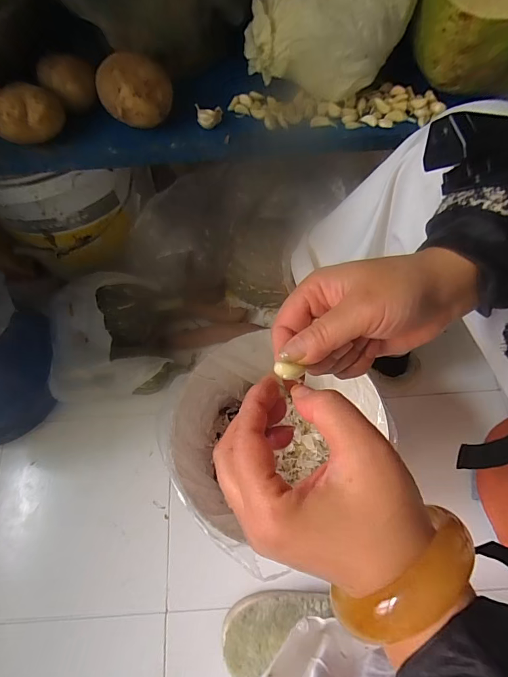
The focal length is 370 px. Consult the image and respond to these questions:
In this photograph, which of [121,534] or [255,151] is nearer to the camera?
[255,151]

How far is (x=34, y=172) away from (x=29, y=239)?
0.190 m

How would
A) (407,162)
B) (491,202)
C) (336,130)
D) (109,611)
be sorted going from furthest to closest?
(109,611) > (336,130) > (407,162) > (491,202)

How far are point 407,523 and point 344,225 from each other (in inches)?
15.24

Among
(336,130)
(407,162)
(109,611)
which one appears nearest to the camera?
(407,162)

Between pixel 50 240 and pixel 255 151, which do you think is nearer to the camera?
pixel 255 151

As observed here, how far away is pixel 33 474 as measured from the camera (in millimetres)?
637

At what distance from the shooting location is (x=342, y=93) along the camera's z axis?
43.0cm

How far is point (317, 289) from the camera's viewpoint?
22.6cm

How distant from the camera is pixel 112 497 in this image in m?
0.639

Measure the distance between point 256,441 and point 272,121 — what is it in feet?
1.326

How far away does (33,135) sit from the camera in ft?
1.331

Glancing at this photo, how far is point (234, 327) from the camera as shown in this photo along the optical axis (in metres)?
0.706

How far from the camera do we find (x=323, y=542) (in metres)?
0.152

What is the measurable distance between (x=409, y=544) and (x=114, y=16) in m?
0.514

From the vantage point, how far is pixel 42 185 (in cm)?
47.8

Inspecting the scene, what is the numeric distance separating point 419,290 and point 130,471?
1.971ft

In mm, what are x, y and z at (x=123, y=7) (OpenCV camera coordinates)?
(-131, -332, 367)

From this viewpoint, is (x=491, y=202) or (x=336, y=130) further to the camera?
(x=336, y=130)

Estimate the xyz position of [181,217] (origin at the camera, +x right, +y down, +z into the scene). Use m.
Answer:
(-0.119, -0.199, 0.601)

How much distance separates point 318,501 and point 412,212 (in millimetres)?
296

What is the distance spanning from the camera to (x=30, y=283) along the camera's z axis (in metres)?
0.689

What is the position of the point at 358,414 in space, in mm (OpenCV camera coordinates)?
(49, 36, 172)
